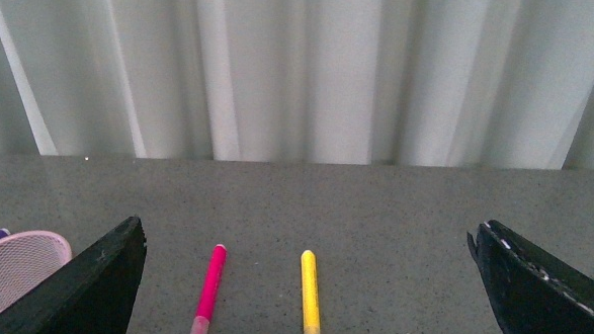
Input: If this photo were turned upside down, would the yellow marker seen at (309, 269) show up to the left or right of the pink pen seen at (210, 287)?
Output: Left
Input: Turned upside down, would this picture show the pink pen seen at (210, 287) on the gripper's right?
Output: Yes
